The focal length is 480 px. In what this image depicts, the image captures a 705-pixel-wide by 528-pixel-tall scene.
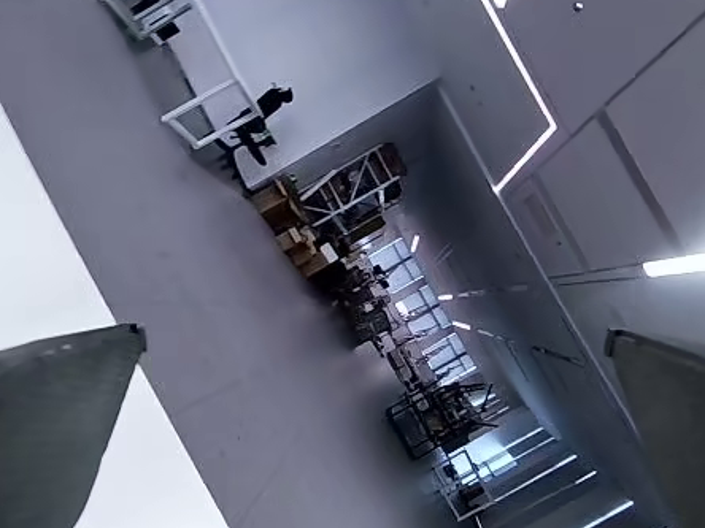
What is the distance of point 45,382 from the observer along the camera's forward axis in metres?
0.070

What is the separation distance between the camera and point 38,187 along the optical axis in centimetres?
45.1

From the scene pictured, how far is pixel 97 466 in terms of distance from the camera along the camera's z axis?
0.277 ft

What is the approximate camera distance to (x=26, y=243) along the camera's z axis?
395mm

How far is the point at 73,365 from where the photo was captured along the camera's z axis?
77mm

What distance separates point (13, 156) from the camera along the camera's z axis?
1.458ft

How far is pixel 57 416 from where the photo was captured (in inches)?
2.87

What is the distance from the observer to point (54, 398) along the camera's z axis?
7.2cm

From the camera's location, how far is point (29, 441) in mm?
66

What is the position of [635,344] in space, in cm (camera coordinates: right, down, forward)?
(5.1, 1.5, 8.4)
